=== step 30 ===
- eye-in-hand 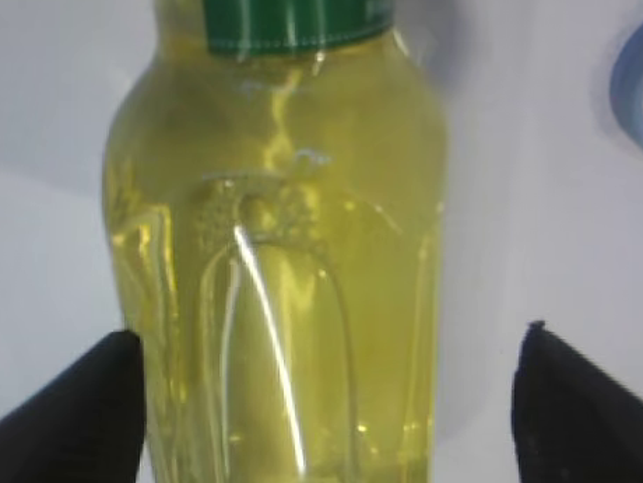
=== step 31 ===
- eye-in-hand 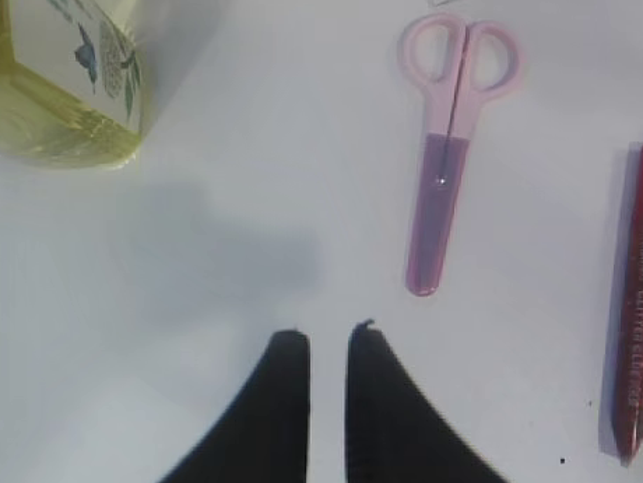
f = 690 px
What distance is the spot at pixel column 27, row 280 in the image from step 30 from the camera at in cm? about 18.6 centimetres
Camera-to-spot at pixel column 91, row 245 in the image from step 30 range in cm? about 17.9 centimetres
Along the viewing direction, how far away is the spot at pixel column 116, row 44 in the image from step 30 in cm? about 15.1 centimetres
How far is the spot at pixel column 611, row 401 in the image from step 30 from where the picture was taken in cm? about 9.5 centimetres
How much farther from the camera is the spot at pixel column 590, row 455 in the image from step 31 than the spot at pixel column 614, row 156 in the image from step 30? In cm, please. 13.2 centimetres
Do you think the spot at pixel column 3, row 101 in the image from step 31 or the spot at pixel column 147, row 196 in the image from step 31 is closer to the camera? the spot at pixel column 3, row 101 in the image from step 31
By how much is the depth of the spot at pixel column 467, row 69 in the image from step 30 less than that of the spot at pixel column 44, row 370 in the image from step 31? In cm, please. 14.8 centimetres
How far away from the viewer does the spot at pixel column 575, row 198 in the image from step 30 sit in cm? about 16.2 centimetres
